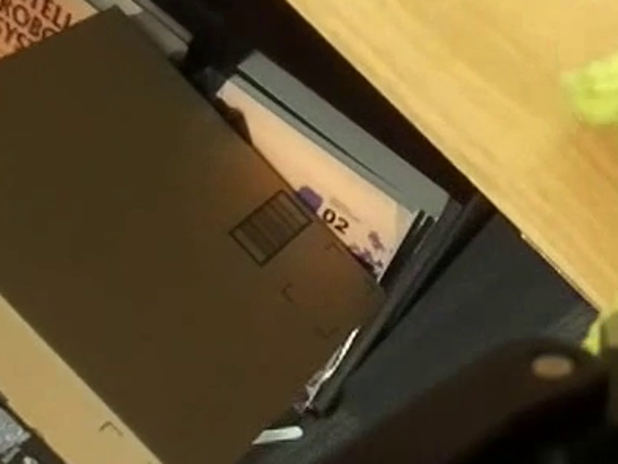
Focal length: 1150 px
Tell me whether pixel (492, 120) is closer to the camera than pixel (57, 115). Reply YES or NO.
YES
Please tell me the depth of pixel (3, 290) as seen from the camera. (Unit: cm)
Roughly 81 centimetres
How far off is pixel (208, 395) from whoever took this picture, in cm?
Roughly 86 centimetres
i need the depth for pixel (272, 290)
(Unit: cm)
Roughly 94 centimetres
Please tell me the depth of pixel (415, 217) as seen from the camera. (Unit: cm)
Roughly 95 centimetres
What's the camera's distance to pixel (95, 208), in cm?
Roughly 89 centimetres
